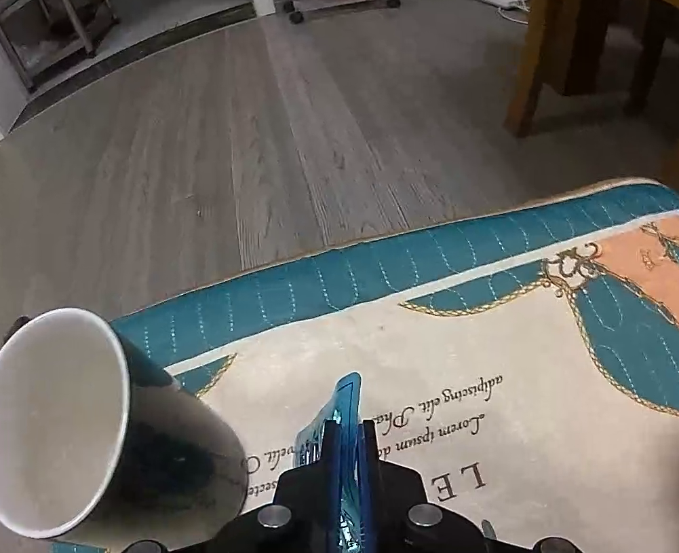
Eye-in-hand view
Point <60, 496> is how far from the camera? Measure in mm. That's 121 mm.
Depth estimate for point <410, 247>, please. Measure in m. Its depth is about 0.253 m.
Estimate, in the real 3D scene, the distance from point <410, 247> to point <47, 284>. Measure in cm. Somewhere around 68.6 cm.
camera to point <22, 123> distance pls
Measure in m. About 1.188 m from the camera.
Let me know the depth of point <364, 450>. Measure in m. Depth: 0.101 m.
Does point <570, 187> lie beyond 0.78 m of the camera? no
